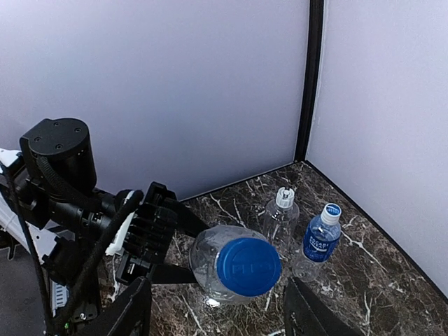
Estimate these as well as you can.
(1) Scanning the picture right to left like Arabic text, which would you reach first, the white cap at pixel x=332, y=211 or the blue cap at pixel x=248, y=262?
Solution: The white cap.
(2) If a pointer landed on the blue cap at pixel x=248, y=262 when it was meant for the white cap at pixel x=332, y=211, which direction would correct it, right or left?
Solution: Right.
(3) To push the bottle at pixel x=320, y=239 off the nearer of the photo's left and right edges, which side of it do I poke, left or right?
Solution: Left.
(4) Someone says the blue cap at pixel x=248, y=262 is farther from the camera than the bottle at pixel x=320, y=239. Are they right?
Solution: No.
